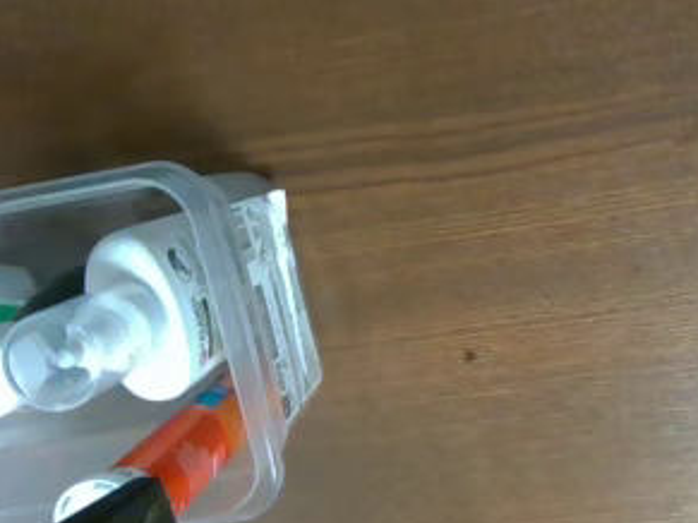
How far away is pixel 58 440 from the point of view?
43.1cm

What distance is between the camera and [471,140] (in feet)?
1.14

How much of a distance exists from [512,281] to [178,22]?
0.632 feet

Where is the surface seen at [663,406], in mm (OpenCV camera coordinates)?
(147, 69, 347)

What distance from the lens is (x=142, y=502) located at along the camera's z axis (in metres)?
0.10

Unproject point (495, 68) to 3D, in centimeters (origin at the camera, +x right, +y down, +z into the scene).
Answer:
(6.5, -8.6, 33.8)

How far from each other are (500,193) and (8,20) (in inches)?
9.53

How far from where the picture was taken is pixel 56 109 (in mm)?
396

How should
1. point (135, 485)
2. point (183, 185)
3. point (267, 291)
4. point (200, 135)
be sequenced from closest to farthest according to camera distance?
point (135, 485), point (183, 185), point (267, 291), point (200, 135)

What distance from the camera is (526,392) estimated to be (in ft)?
1.19

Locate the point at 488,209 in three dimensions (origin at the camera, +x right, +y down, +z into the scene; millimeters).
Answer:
(64, -24, 351)

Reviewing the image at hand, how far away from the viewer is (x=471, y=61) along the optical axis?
340 millimetres

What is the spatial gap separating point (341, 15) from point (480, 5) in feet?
0.20

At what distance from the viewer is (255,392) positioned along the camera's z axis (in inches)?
11.85

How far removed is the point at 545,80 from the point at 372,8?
8.3 cm

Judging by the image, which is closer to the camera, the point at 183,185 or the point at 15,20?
the point at 183,185

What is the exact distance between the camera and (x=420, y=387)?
1.236ft

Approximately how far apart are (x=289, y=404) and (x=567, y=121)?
0.559 ft

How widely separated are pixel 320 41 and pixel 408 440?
7.57 inches

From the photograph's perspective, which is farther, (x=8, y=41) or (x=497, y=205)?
(x=8, y=41)

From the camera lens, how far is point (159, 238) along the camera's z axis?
29.6cm

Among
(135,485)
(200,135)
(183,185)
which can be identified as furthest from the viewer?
(200,135)

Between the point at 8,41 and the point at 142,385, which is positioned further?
the point at 8,41
